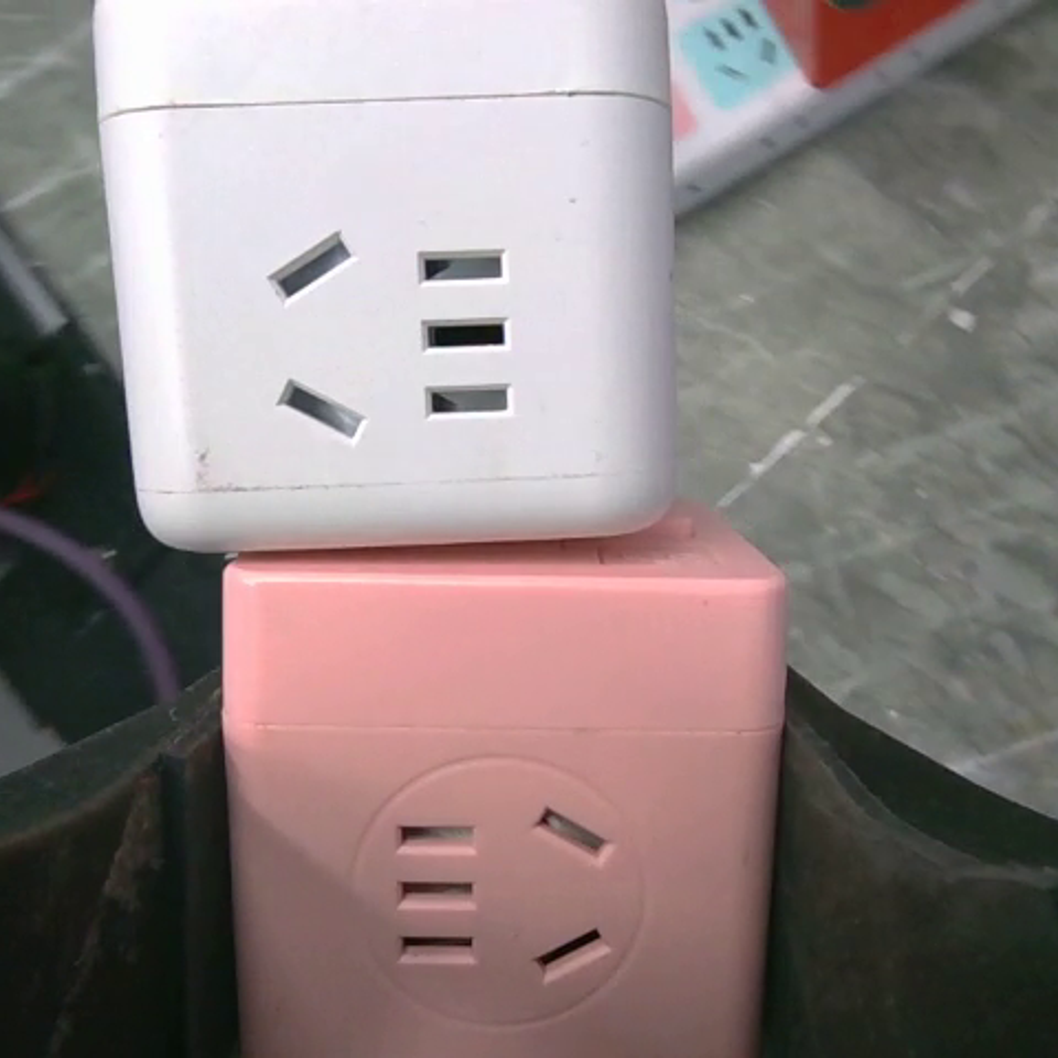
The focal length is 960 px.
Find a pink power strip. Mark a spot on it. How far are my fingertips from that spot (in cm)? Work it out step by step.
Where the fingertips would meet: pixel (518, 645), depth ≈ 14.9 cm
Pink power strip: pixel (508, 699), depth ≈ 9.6 cm
Ahead = object depth − fingertip depth = 9.6 − 14.9 = -5.3 cm
Right of the fingertips ≈ 0.1 cm
Down from the fingertips ≈ -0.1 cm
Total distance = √(ahead² + right² + down²) = √((-5.3)² + 0.1² + (-0.1)²) = 5.3 cm
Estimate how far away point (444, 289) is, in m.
0.091
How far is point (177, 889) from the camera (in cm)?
9.0
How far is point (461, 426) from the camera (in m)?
0.092
